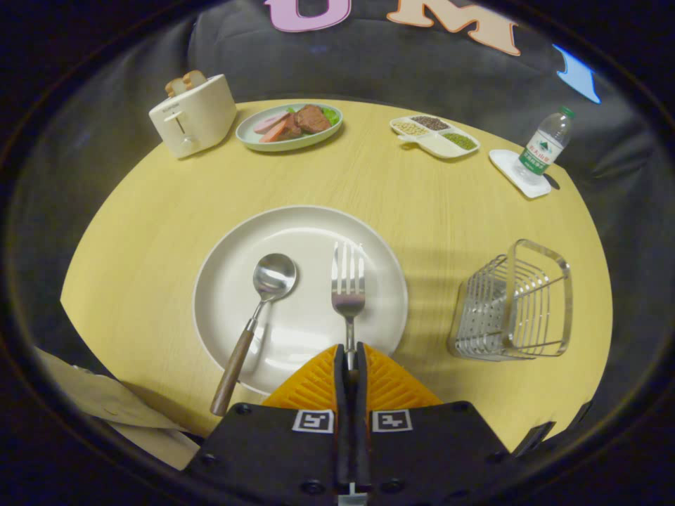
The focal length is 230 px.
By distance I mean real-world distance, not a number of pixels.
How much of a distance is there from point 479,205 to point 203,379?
46.6 centimetres

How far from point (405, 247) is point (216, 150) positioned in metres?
0.436

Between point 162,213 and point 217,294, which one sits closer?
point 217,294

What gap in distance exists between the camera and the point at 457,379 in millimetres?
188

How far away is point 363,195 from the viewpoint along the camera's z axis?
12.23 inches

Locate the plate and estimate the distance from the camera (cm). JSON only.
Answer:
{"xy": [299, 299], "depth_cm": 23.6}

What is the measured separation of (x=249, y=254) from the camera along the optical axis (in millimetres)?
258

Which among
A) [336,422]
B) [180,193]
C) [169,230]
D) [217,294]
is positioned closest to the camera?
[336,422]

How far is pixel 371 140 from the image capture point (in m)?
0.375

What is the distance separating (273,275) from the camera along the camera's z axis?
241mm

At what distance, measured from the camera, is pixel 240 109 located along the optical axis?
503 millimetres

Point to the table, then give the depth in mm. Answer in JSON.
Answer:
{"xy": [180, 204], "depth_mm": 333}

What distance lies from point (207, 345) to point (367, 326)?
16.8 centimetres

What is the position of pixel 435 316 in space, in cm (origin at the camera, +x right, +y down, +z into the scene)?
(10.7, 8.0, 22.7)

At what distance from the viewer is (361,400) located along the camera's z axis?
0.078m

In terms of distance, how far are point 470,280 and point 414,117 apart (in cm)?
42.5

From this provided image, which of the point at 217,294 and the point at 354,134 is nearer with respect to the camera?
the point at 217,294

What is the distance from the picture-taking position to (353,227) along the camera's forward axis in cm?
25.6

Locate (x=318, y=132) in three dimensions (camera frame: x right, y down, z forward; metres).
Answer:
(-0.038, -0.249, 0.363)

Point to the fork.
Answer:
(348, 292)
